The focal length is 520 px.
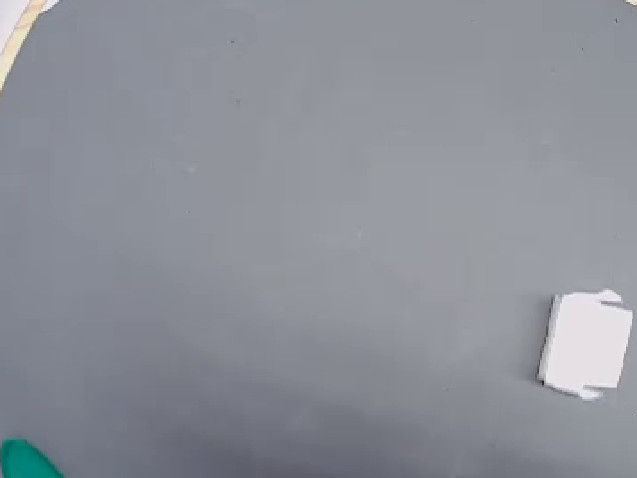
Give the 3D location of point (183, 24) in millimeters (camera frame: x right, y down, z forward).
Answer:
(-55, -83, 170)

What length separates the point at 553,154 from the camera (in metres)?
0.138

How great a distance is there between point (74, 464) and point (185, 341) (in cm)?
9.0

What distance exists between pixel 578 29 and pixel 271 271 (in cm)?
13.3

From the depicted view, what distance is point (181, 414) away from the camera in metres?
0.150

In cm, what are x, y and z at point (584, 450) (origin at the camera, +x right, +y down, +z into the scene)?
(7.9, 6.6, 12.3)

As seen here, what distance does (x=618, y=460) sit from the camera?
0.120 metres

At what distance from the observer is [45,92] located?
184 mm

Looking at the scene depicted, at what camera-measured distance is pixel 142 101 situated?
16.8 cm

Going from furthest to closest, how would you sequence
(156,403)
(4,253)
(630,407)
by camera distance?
(4,253)
(156,403)
(630,407)

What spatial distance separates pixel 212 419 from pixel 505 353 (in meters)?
0.092

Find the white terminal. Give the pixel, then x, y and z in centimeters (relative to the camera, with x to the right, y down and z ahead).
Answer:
(584, 342), at (7.3, 2.9, 12.2)

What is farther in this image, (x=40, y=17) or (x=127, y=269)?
(x=40, y=17)

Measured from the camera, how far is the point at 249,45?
162 millimetres

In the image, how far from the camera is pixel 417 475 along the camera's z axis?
0.437ft

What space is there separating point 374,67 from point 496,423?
11.5 cm

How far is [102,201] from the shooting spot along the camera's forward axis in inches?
6.53
